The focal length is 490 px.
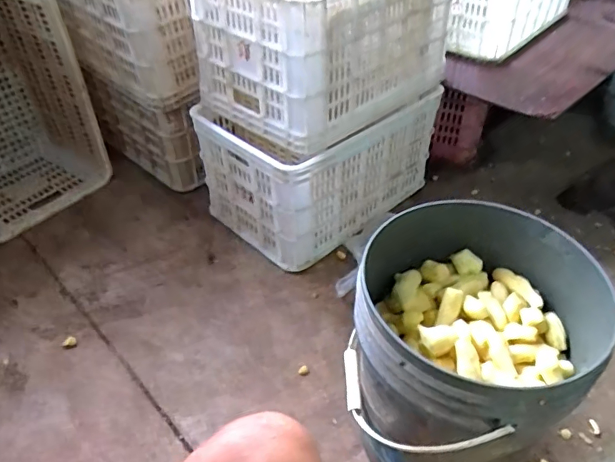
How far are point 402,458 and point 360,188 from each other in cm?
62.5

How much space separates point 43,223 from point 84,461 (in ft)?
2.221

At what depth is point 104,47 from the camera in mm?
1146

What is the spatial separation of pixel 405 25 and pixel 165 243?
748 mm

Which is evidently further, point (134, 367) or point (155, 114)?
point (155, 114)

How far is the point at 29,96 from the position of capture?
136.1 centimetres

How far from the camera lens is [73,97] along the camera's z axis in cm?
128.3

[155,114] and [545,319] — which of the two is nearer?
[545,319]

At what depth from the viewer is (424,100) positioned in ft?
3.735

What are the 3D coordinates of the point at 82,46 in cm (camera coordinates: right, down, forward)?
(-58.3, -47.9, 128.6)

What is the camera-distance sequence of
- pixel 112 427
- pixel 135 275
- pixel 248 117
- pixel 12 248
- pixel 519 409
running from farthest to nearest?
1. pixel 12 248
2. pixel 135 275
3. pixel 248 117
4. pixel 112 427
5. pixel 519 409

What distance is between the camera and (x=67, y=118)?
1.348 m

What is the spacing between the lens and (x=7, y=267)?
3.910ft

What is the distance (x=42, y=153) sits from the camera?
1442 millimetres

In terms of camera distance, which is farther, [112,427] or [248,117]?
[248,117]

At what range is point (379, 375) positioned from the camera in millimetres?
594

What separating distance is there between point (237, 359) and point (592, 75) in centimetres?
112.2

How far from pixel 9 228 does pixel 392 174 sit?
3.184 feet

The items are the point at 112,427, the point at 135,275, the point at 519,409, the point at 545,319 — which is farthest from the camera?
the point at 135,275

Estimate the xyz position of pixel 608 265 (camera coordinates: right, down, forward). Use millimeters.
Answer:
(714, 81, 1133)

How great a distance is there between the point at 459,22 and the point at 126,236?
1.013m

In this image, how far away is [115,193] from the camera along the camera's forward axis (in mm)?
1284

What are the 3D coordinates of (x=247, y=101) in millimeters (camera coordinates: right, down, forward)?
(-128, -280, 1057)
